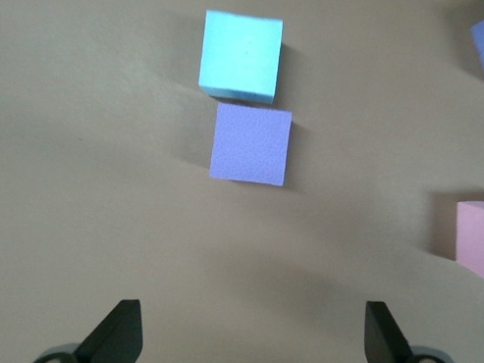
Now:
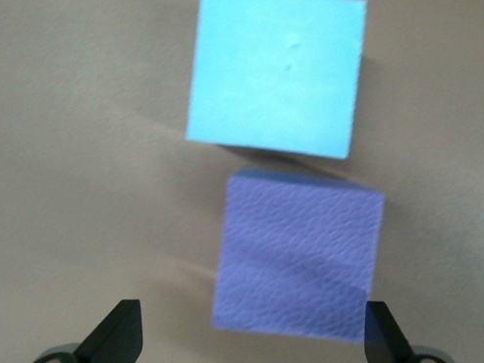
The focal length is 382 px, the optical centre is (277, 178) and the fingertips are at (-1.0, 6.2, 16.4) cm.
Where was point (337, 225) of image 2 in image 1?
[269, 127]
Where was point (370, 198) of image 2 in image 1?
[285, 114]
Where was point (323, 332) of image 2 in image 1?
[263, 179]
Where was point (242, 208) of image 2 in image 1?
[224, 118]
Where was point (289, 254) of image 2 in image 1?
[246, 141]
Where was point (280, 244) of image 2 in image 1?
[242, 136]
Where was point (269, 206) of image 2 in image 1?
[237, 117]
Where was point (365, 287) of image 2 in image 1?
[283, 157]
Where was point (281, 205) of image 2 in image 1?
[242, 117]
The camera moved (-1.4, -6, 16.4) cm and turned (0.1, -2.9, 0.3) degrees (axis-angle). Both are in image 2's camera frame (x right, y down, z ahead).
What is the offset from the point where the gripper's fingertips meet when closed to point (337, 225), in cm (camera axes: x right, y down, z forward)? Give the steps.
Same point in image 1: (269, 127)
Lens distortion: small
Corrected for the turn = (269, 127) rotated by (-0.1, 2.9, -0.3) degrees = (288, 128)
Disparity in y = 128 - 225 = -97 px
Pixels from centre = 128 - 178 = -50 px
Depth = (focal length * move down - pixels from centre * move ahead) / disparity = (382 * (-6) - (-50) * 16.4) / (-97) = (-2292 - (-820)) / (-97) = -1472 / (-97) = 15.2 cm
Right of the camera = (x - centre x) * depth / focal length = (337 - 277) * 15.2 / 382 = 2.4 cm
Down from the camera = (y - centre y) * depth / focal length = (225 - 178) * 15.2 / 382 = 1.9 cm
Offset = (right, down, depth) - fingertips = (2.4, 1.9, 15.2) - (-1.0, 6.2, 16.4) = (3.4, -4.3, -1.2) cm
Is that point where the fingertips would close? no
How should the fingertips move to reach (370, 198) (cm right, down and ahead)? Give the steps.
Same point in image 1: (285, 114)
Lens distortion: small
Corrected for the turn = (285, 114) rotated by (-0.1, 2.9, -0.3) degrees = (304, 114)
Disparity in y = 114 - 198 = -84 px
Pixels from centre = 114 - 178 = -64 px
Depth = (focal length * move down - pixels from centre * move ahead) / disparity = (382 * (-6) - (-64) * 16.4) / (-84) = (-2292 - (-1049.6)) / (-84) = -1242.4 / (-84) = 14.8 cm
Right of the camera = (x - centre x) * depth / focal length = (370 - 277) * 14.8 / 382 = 3.6 cm
Down from the camera = (y - centre y) * depth / focal length = (198 - 178) * 14.8 / 382 = 0.8 cm
Offset = (right, down, depth) - fingertips = (3.6, 0.8, 14.8) - (-1.0, 6.2, 16.4) = (4.6, -5.4, -1.6) cm
Is that point where the fingertips would close? no
